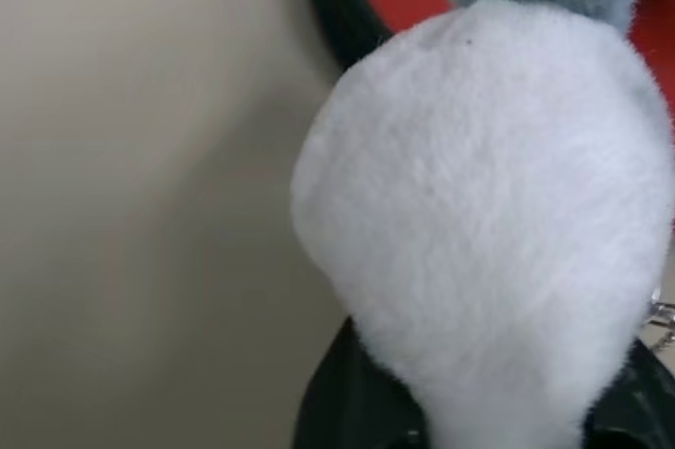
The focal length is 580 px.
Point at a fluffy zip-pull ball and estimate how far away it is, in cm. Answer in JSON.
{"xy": [489, 225], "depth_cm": 5.8}
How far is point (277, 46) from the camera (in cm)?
15.7
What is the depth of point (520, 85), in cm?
6.3
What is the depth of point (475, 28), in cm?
6.9
